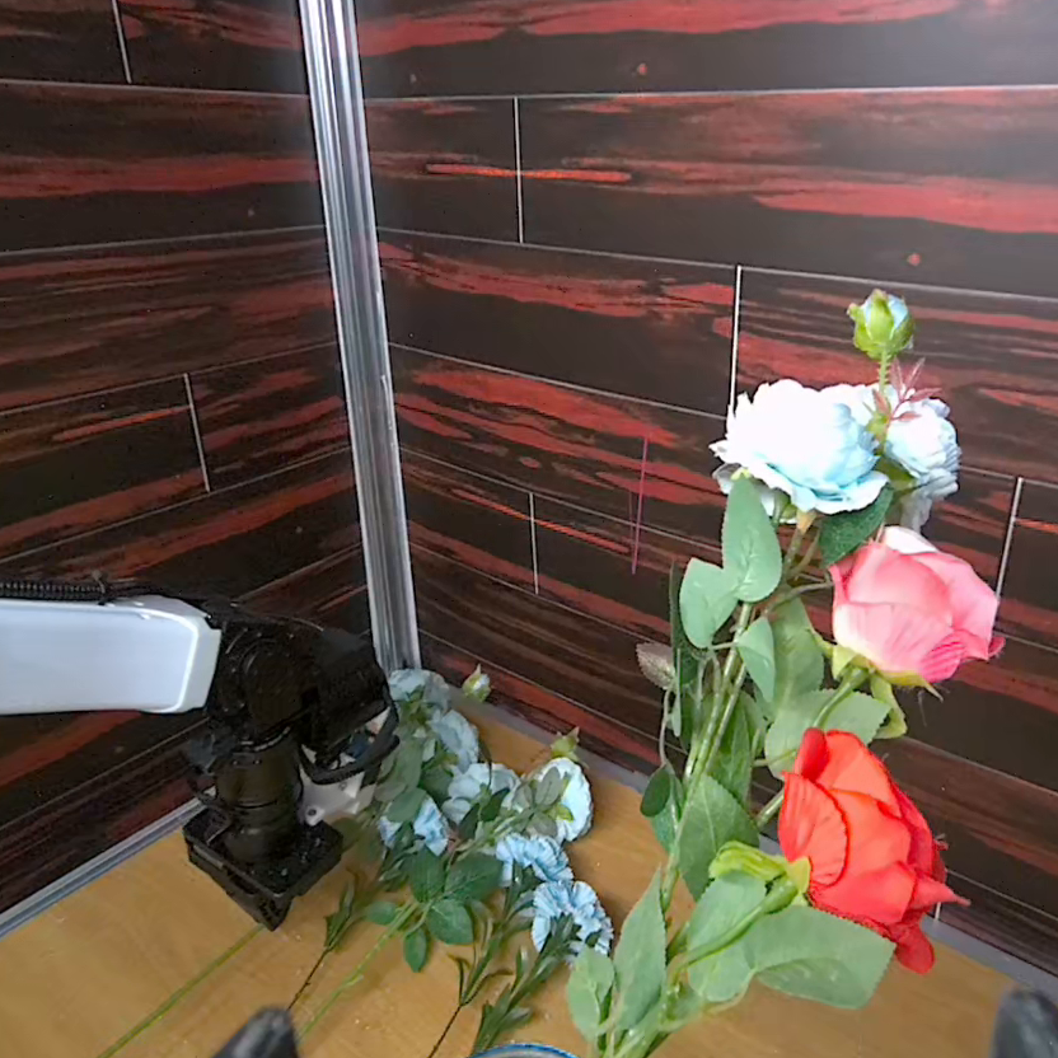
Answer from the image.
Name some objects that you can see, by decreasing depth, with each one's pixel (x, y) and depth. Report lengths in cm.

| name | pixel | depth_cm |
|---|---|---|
| light blue flower | [571, 811] | 79.6 |
| light blue flower | [542, 856] | 73.5 |
| light blue flower | [575, 903] | 69.9 |
| light blue flower | [921, 438] | 38.2 |
| light blue flower | [805, 444] | 34.2 |
| pink rose | [908, 607] | 32.8 |
| red rose | [875, 862] | 30.4 |

